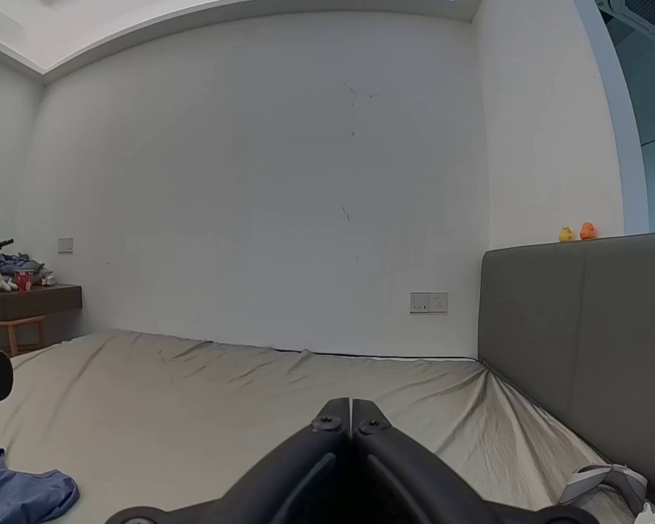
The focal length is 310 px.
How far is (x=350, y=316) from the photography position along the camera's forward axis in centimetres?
139.1

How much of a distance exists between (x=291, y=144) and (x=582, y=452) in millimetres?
1588

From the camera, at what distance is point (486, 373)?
1.070 metres

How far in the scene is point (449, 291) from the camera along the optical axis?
52.80 inches

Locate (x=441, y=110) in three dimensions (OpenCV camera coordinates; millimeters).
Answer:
(547, -753, 1344)

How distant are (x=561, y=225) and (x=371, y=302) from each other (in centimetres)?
85.7

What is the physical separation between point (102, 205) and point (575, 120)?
2246 millimetres

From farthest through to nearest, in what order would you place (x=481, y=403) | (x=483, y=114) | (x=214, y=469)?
(x=483, y=114), (x=481, y=403), (x=214, y=469)

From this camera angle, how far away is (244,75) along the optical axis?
1.450 meters

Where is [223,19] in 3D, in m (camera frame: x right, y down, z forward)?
(-0.661, -1.464, 1.441)

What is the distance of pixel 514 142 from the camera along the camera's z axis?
1.044 meters

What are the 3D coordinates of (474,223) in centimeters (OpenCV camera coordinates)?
(68.5, -18.4, 132.9)

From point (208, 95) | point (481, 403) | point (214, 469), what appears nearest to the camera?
point (214, 469)

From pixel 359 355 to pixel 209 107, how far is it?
1.487m

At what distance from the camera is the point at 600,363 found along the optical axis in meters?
0.472

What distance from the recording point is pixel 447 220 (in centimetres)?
134.4

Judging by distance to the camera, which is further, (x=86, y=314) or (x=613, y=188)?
(x=86, y=314)

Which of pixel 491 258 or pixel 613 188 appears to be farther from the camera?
pixel 491 258

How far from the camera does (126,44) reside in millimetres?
1499

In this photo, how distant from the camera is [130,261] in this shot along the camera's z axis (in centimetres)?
151.0

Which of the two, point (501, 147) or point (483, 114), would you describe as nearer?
point (501, 147)

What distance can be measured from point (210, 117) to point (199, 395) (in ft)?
4.390

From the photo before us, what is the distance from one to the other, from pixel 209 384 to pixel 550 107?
147.7 centimetres
